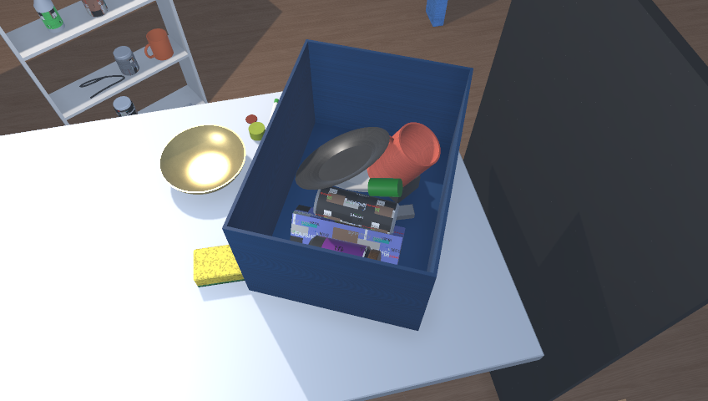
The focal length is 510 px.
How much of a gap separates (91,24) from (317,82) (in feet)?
3.805

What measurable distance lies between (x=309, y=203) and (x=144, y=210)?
0.315 m

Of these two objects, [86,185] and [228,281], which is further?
[86,185]

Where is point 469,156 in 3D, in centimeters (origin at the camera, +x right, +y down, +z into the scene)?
(34.0, -12.9, 150.8)

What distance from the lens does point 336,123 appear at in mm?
1083

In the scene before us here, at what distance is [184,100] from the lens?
7.609 ft

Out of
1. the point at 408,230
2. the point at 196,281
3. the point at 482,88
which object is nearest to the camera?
the point at 196,281

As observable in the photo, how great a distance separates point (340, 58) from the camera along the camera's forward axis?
0.928 metres

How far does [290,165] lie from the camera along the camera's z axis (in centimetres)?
97.7

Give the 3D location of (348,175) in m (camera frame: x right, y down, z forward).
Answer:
(-0.008, -0.037, 0.768)

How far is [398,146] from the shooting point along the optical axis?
32.25 inches

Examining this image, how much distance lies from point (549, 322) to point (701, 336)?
0.948 meters

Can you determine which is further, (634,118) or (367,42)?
(367,42)

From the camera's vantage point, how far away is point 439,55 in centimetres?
249.9

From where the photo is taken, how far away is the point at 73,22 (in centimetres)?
173.7

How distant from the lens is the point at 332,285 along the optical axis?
78.2 cm

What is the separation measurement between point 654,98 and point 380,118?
48.4 centimetres
